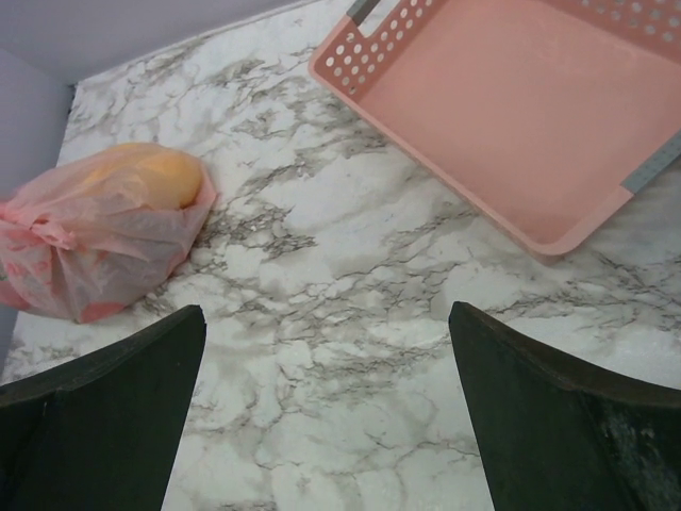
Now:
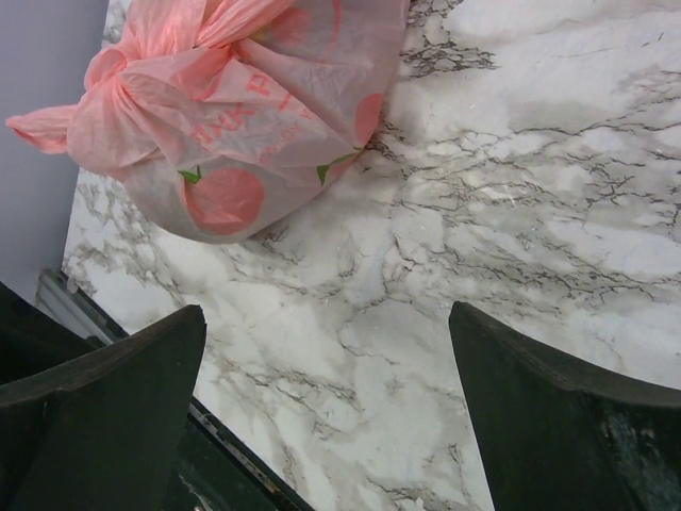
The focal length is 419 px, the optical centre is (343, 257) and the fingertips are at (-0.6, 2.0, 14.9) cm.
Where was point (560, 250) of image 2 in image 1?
[380, 344]
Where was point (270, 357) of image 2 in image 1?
[201, 500]
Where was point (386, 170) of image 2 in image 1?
[266, 321]
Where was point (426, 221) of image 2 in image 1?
[297, 349]
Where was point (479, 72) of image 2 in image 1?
[308, 249]
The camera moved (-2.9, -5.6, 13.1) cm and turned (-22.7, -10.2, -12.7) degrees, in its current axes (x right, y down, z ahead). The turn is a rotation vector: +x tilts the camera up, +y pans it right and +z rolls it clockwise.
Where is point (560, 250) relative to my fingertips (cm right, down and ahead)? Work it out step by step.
Match in image 1: (380, 344)
Lens distortion: small
With the camera's turn undone = (380, 344) rotated by (22.7, 10.2, 12.7) degrees = (455, 192)
Shift in x = 455 - 560 = -105 px
Pixels from centre = 455 - 343 = 112 px
Depth = (focal length * move right - pixels from centre * move ahead) / shift = (419 * (-2.9) - 112 * 13.1) / (-105) = (-1215.1 - 1467.2) / (-105) = -2682.3 / (-105) = 25.5 cm
Right of the camera = (x - centre x) * depth / focal length = (560 - 343) * 25.5 / 419 = 13.2 cm
Down from the camera = (y - centre y) * depth / focal length = (250 - 257) * 25.5 / 419 = -0.4 cm
Offset = (right, down, depth) - fingertips = (13.2, -0.4, 25.5) - (-0.6, 2.0, 14.9) = (13.8, -2.4, 10.6) cm
Between the fingers? no
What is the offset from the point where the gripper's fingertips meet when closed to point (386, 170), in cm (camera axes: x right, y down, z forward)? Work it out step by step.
Match in image 1: (266, 321)
Lens distortion: small
With the camera's turn undone = (266, 321) rotated by (22.7, 10.2, 12.7) degrees = (347, 143)
Shift in x = 347 - 386 = -39 px
Pixels from centre = 347 - 343 = 4 px
Depth = (focal length * move right - pixels from centre * move ahead) / shift = (419 * (-2.9) - 4 * 13.1) / (-39) = (-1215.1 - 52.4) / (-39) = -1267.5 / (-39) = 32.5 cm
Right of the camera = (x - centre x) * depth / focal length = (386 - 343) * 32.5 / 419 = 3.3 cm
Down from the camera = (y - centre y) * depth / focal length = (170 - 257) * 32.5 / 419 = -6.7 cm
Offset = (right, down, depth) - fingertips = (3.3, -6.7, 32.5) - (-0.6, 2.0, 14.9) = (3.9, -8.7, 17.6) cm
Between the fingers? no
